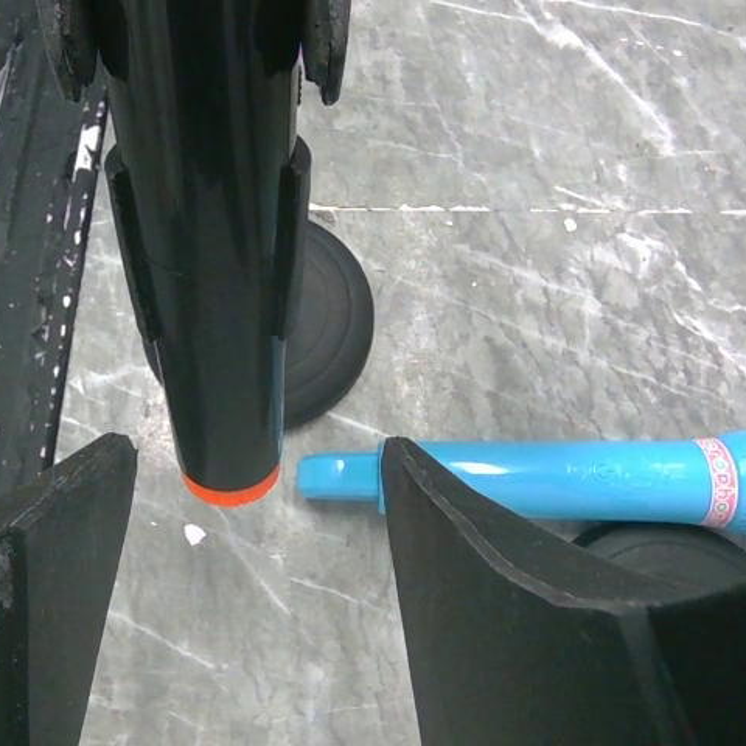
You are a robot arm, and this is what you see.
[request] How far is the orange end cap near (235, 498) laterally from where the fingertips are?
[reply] 0.7 cm left.
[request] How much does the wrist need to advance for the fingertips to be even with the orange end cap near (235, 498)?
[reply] 1.9 cm in the pointing direction.
